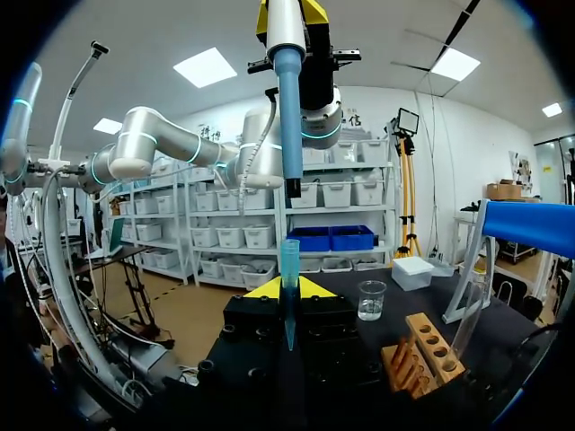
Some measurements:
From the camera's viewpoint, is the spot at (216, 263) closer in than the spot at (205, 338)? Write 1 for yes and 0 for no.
0
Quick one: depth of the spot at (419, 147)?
2.06m
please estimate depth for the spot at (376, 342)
0.28m
